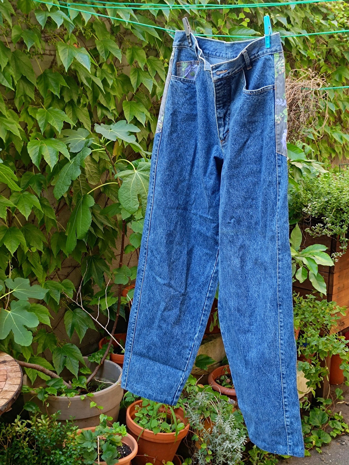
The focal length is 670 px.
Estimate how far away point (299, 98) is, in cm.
264.2
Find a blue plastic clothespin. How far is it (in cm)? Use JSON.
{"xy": [267, 31], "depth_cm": 143.2}
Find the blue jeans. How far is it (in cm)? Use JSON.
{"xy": [229, 220], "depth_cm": 151.1}
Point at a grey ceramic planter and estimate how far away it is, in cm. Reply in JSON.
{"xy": [83, 405], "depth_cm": 210.0}
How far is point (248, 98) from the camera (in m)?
1.457
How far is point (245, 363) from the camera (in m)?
1.509
